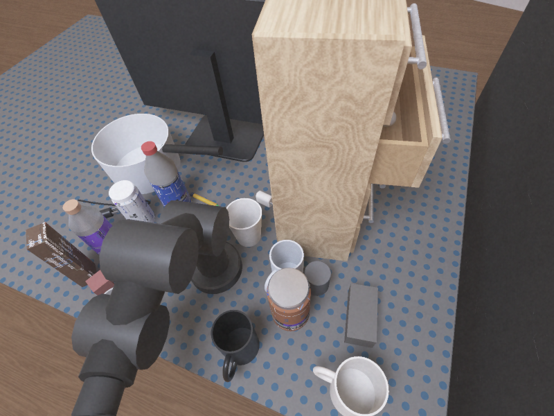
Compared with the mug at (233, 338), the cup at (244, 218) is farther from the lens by 13 cm.
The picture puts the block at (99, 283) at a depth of 70 cm.
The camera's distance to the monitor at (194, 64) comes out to 78 cm.
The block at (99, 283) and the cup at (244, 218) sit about 35 cm from each other.
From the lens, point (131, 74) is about 90 cm away.
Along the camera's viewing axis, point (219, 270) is 69 cm out.
